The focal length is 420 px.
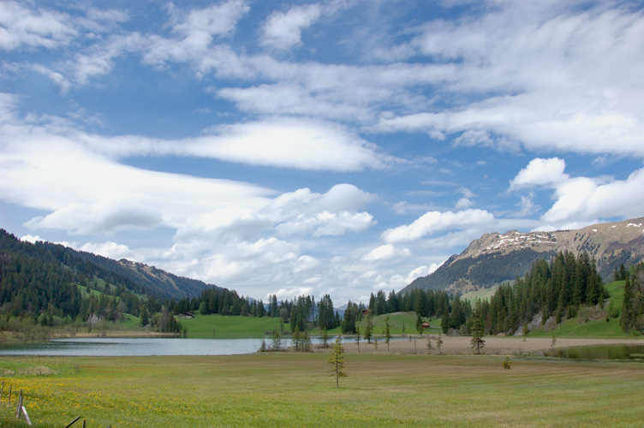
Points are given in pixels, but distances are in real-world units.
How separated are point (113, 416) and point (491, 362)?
70.0 meters

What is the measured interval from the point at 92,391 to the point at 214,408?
13.3m

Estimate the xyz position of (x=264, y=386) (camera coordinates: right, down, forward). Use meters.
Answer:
(-6.23, 18.61, 45.34)

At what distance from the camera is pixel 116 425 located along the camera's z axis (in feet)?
72.8

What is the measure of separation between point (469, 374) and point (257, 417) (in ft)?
132

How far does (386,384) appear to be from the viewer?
47281mm

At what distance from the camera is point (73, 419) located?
22.1m

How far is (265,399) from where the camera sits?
113 ft

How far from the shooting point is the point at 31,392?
1155 inches

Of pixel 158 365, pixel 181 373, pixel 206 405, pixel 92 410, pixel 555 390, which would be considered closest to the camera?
pixel 92 410

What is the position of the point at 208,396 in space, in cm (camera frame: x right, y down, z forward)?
(-951, 1533, 3525)

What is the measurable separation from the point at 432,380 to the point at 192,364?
4635 cm

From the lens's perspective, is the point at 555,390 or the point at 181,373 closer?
the point at 555,390

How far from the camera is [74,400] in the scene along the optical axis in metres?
28.8

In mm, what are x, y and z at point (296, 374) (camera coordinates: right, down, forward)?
(-3675, 23358, 61156)

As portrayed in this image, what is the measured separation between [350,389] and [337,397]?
683 centimetres

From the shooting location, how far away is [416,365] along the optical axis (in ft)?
242

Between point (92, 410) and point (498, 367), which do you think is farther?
point (498, 367)

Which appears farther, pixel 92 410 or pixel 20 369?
pixel 20 369

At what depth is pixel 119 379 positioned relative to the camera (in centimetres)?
4897

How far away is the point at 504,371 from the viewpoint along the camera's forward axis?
59750 millimetres

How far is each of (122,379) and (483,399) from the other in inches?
1557

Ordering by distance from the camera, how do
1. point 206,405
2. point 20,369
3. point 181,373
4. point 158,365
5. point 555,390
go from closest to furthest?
1. point 206,405
2. point 555,390
3. point 20,369
4. point 181,373
5. point 158,365
